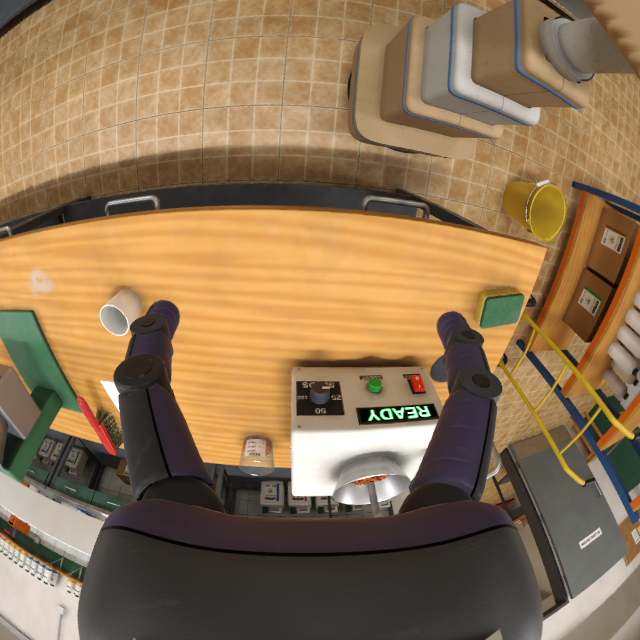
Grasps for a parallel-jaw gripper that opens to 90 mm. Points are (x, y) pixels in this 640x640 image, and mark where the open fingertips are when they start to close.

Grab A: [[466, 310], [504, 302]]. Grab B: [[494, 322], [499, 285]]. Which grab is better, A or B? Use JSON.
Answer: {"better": "B", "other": "finger_hits_object"}

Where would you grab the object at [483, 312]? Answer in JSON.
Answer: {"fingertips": [[475, 325], [496, 285]]}

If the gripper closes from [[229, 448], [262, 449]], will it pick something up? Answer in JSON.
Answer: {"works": false, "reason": "finger_hits_object"}

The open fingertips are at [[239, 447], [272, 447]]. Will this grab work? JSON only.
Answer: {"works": true}

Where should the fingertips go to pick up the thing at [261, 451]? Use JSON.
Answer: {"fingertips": [[237, 443], [272, 449]]}

